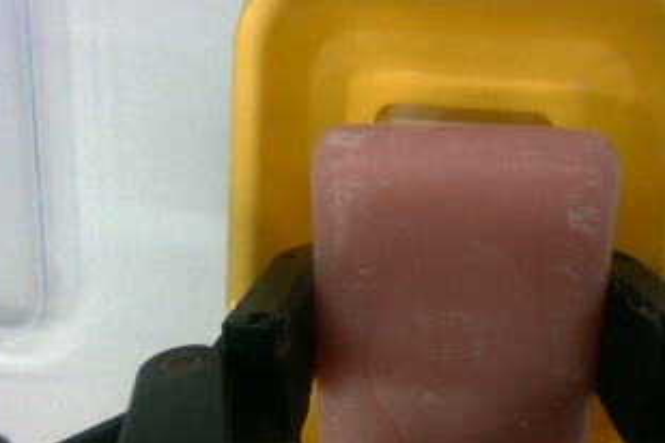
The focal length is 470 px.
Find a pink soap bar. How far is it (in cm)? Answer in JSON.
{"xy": [463, 209], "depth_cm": 6.8}
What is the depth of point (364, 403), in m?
0.07
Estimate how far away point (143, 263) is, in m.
0.14
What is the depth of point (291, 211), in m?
0.10
